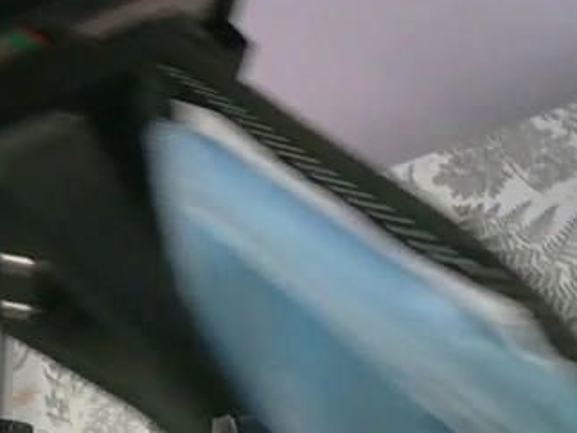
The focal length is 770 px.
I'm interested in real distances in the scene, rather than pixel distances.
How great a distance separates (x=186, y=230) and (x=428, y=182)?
551mm

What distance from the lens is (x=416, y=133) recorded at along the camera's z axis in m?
0.719

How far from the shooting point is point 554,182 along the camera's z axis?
2.046 feet

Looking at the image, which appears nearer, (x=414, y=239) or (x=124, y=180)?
(x=414, y=239)

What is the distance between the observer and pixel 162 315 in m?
0.131

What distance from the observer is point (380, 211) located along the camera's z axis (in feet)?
0.331

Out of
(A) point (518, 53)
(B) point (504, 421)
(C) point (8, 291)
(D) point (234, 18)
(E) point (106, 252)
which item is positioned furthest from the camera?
(A) point (518, 53)

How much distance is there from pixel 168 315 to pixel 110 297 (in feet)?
0.034

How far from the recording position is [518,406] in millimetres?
85

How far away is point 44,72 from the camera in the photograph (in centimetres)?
13.5

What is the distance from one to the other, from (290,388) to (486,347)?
3.6 centimetres

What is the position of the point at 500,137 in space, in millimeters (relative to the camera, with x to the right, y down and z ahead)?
(168, -66, 682)

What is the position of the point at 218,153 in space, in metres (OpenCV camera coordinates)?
(-0.010, -0.009, 0.108)

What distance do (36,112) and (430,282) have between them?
7.6 centimetres

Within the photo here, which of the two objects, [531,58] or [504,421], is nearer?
[504,421]

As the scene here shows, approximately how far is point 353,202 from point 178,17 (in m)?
0.074

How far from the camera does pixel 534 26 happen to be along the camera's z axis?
27.10 inches

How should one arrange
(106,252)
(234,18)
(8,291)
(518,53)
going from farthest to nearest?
(518,53), (234,18), (8,291), (106,252)

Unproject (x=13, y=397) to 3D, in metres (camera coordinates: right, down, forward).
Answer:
(-0.210, 0.141, 0.570)

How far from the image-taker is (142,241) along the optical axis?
133 millimetres

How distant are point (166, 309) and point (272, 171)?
4.0cm

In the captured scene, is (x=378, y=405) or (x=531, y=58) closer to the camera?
(x=378, y=405)

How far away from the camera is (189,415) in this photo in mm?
138
